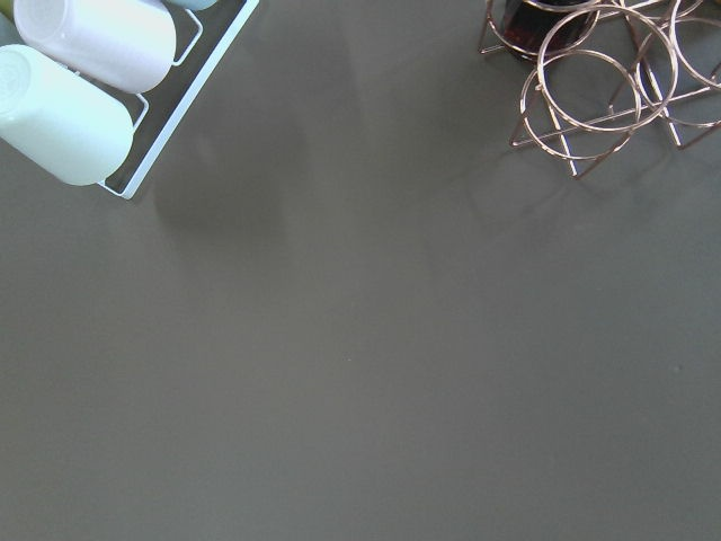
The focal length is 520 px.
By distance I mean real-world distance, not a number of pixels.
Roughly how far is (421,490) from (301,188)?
0.277 metres

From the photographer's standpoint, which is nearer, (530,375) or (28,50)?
(28,50)

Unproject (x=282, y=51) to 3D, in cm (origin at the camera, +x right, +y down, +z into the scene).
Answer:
(-7.3, -20.4, 48.2)

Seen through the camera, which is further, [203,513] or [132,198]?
[132,198]

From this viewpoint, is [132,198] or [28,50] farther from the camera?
[132,198]

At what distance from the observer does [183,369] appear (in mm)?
462

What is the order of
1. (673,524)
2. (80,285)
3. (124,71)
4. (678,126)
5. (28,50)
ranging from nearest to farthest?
(28,50)
(124,71)
(673,524)
(678,126)
(80,285)

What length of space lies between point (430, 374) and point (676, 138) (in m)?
0.287

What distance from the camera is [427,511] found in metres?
0.431

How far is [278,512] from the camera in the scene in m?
0.442

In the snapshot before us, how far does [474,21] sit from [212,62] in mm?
241

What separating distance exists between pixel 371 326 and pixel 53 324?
11.43 inches

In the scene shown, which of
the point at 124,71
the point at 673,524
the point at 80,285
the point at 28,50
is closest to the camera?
the point at 28,50

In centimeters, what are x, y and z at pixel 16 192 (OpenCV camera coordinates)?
(-32.6, -7.7, 49.3)

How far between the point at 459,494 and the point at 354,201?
0.858 feet

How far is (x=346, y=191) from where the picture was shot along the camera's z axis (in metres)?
0.463

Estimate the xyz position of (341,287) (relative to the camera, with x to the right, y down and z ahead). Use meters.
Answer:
(-0.017, 0.013, 0.455)

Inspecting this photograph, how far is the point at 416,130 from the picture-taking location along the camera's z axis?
1.519 ft

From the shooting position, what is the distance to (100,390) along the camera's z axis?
46.7 centimetres

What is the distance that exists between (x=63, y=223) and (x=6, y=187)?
7.0 cm

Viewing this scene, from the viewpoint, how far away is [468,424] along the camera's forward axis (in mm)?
435

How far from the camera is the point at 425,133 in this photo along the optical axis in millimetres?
462

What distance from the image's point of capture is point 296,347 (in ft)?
1.490
